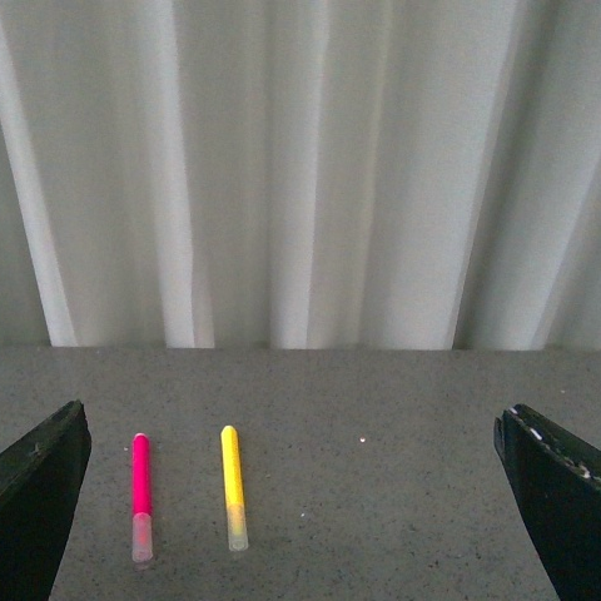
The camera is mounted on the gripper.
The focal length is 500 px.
What is the forward (approach-axis) distance from the jaw tips to the pink pen?
A) 9.8 centimeters B) 47.3 centimeters C) 21.6 centimeters
C
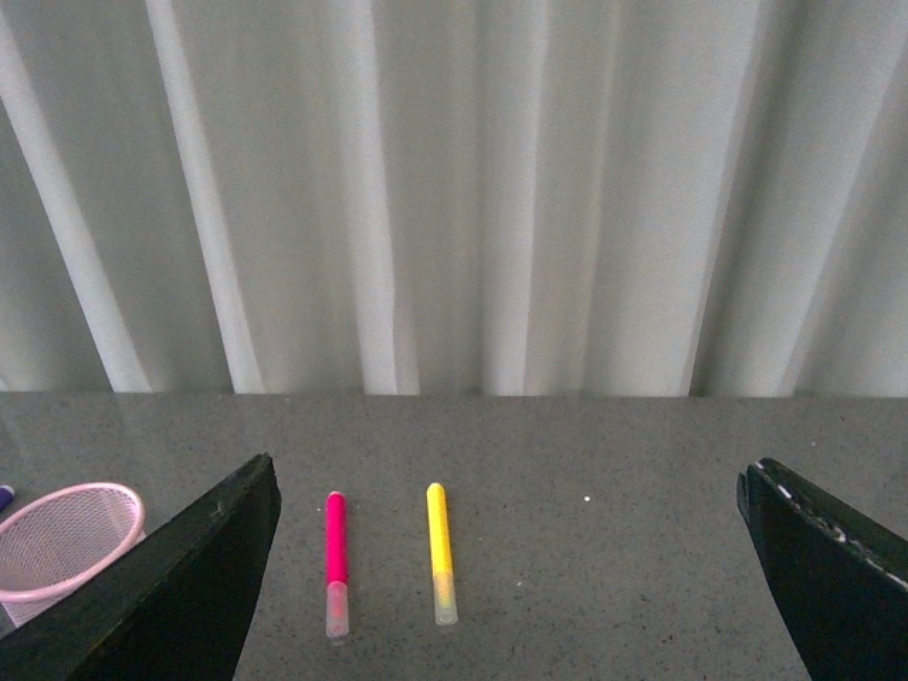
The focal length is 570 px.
What is the forward (approach-axis) distance from the jaw tips to the pink pen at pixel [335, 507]?
A) 27.3 centimeters B) 46.8 centimeters
A
